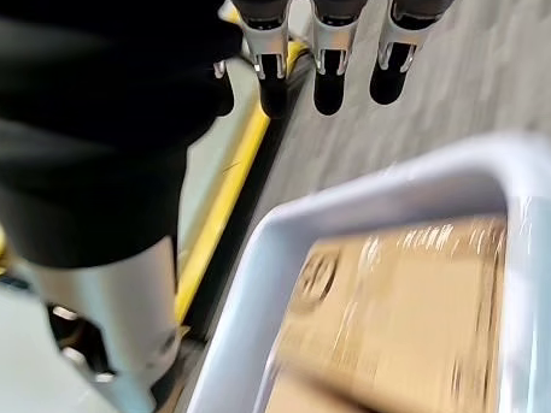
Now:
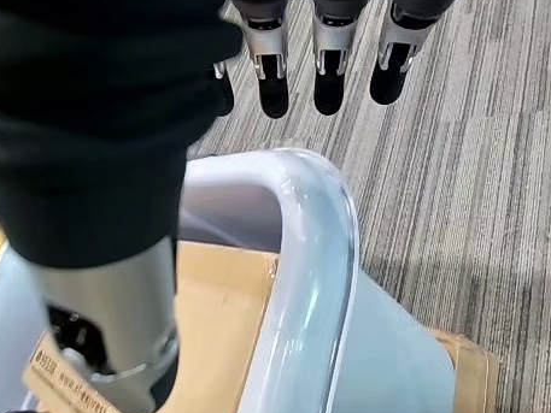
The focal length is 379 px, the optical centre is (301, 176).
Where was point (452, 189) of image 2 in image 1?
out of view
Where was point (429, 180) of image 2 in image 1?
out of view
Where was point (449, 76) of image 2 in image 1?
out of view
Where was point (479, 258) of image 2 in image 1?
out of view
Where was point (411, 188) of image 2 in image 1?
out of view
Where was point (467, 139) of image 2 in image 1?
out of view
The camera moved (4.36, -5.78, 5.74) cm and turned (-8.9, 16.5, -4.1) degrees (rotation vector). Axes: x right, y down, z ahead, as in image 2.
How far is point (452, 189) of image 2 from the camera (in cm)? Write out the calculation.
In image 1: out of view, so can't triangulate
Depth by eye ≈ 56.8 cm
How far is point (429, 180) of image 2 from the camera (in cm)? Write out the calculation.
In image 1: out of view, so can't triangulate
Depth by eye ≈ 59.7 cm
